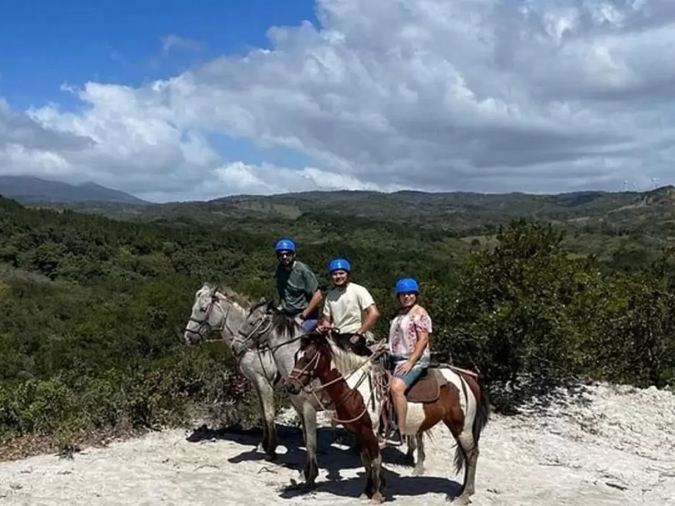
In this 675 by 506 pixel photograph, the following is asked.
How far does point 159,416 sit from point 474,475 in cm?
405

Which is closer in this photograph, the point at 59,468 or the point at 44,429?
the point at 59,468

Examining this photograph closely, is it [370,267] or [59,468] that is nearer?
[59,468]

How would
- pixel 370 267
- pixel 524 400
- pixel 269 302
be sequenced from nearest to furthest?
1. pixel 269 302
2. pixel 524 400
3. pixel 370 267

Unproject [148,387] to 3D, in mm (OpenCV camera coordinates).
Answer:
(-2428, 1725, 9233)

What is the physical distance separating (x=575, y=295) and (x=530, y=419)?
7.12 ft

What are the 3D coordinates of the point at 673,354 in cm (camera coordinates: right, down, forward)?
(702, 212, 1488)

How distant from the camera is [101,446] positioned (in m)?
8.17

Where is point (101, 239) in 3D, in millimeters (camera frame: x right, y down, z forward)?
(-26228, -1483, 80160)

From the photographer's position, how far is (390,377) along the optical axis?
22.2ft

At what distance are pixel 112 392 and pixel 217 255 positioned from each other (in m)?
70.2

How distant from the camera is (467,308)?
11.5 meters

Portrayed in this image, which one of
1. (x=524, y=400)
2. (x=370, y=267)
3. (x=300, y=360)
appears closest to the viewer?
(x=300, y=360)

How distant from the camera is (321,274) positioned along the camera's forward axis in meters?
53.8

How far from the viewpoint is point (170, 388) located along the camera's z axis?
31.3ft

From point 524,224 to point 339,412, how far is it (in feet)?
20.9

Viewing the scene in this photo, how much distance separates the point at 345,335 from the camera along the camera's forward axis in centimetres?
681

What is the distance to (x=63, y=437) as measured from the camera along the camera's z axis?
8071mm

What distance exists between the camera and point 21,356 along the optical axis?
3016 centimetres

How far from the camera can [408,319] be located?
6.74 metres

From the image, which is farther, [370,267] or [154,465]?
[370,267]

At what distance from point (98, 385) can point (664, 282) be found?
512 inches

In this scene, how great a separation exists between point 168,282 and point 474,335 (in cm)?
4837
